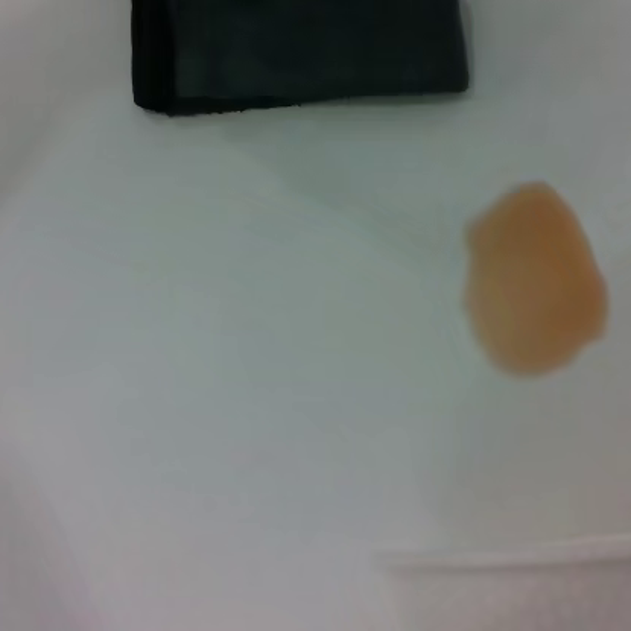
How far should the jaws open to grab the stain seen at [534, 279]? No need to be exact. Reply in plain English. 38 millimeters
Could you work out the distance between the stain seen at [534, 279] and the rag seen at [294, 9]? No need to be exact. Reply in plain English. Best guess: 112 millimeters.
